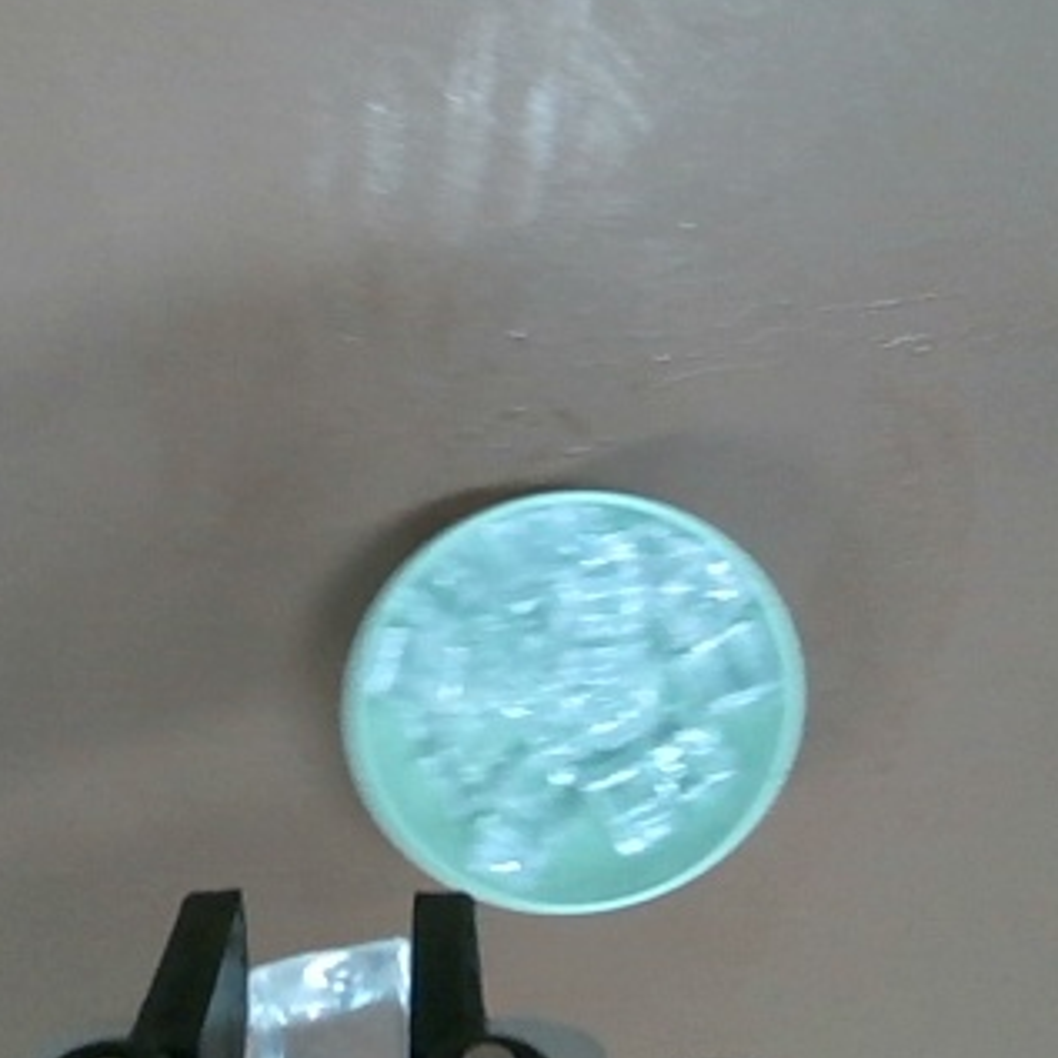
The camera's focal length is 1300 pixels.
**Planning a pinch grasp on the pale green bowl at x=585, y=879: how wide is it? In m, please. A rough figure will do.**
0.13 metres, roughly.

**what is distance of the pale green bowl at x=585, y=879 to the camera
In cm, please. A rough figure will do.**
Close to 40 centimetres.

